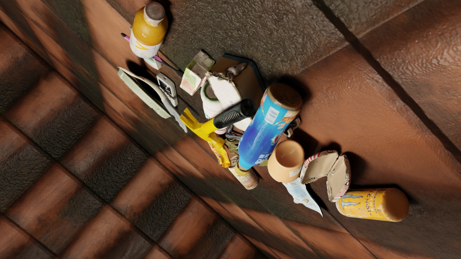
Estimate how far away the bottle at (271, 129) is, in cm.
60.7
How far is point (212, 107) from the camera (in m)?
0.74
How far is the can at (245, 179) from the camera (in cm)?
108.1
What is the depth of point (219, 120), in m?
0.67
